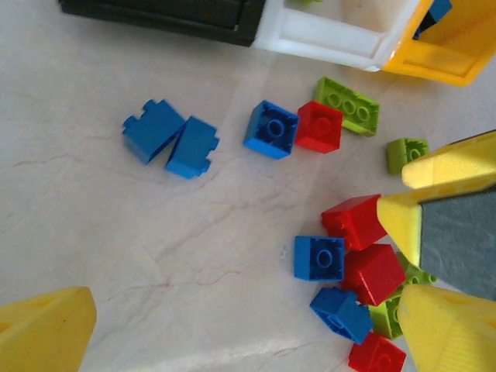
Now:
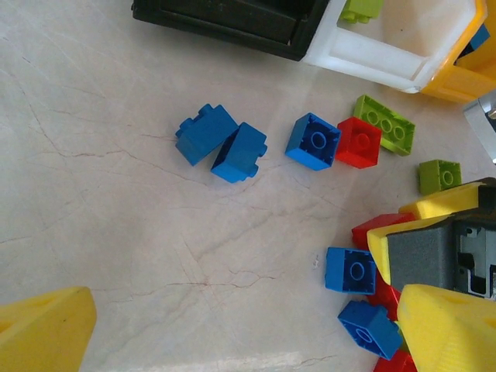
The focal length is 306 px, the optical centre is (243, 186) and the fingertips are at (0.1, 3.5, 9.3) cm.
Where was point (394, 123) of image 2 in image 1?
[358, 104]
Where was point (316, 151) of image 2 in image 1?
[274, 139]
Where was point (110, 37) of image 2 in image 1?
[43, 35]
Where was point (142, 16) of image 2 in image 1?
[73, 10]
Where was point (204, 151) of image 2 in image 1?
[152, 149]
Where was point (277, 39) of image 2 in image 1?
[221, 24]
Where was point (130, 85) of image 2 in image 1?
[70, 85]
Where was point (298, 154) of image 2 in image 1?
[255, 144]
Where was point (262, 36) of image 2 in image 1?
[205, 22]
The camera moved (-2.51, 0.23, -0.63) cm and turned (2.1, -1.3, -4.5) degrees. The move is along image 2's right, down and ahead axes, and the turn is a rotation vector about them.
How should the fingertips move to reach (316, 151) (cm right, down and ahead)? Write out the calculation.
Match in image 1: (274, 139)
Lens distortion: small
Without the rotation = (274, 139) rotated by (-2.1, 1.3, 4.5) degrees = (284, 153)
Disparity in x = 284 − 316 = -32 px
Pixels from centre = 284 − 243 = 41 px
Depth = (focal length × move right − pixels from centre × move ahead) ÷ disparity = (306 × (-2.51) − 41 × (-0.63)) ÷ (-32) = (-768.06 − (-25.83)) ÷ (-32) = -742.23 ÷ (-32) = 23.2 cm
Right of the camera = (x − centre x) × depth ÷ focal length = (316 − 243) × 23.2 ÷ 306 = 5.5 cm
Down from the camera = (y − centre y) × depth ÷ focal length = (151 − 186) × 23.2 ÷ 306 = -2.7 cm
From the fingertips = (right, down, depth) − fingertips = (5.5, -2.7, 23.2) − (0.1, 3.5, 9.3) = (5.4, -6.2, 13.9) cm
Between the fingers? no
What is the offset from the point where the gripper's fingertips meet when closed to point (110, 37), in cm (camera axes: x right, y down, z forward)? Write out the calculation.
Match in image 1: (43, 35)
Lens distortion: small
Without the rotation = (43, 35) rotated by (-2.1, 1.3, 4.5) degrees = (68, 36)
Disparity in x = 68 − 110 = -42 px
Pixels from centre = 68 − 243 = -175 px
Depth = (focal length × move right − pixels from centre × move ahead) ÷ disparity = (306 × (-2.51) − (-175) × (-0.63)) ÷ (-42) = (-768.06 − 110.25) ÷ (-42) = -878.31 ÷ (-42) = 20.9 cm
Right of the camera ≈ -9.2 cm
Down from the camera ≈ -10.4 cm
From the fingertips = (right, down, depth) − fingertips = (-9.2, -10.4, 20.9) − (0.1, 3.5, 9.3) = (-9.3, -13.9, 11.6) cm
Between the fingers? no
